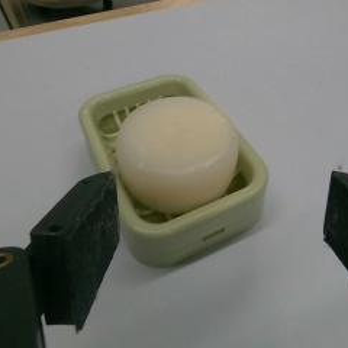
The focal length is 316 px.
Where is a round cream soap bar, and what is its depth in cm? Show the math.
Location: (178, 154)
Edges: (116, 155), (238, 155)
Apparent size = 238 − 116 = 122 px
Actual size ≈ 6.4 cm
Depth = focal length × actual size / apparent size = 316 × 6.4 / 122 = 16.6 cm
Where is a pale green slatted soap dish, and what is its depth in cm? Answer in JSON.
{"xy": [186, 233], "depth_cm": 15.8}
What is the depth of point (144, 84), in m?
0.23
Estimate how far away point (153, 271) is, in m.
0.17
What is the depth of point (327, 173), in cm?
21.2
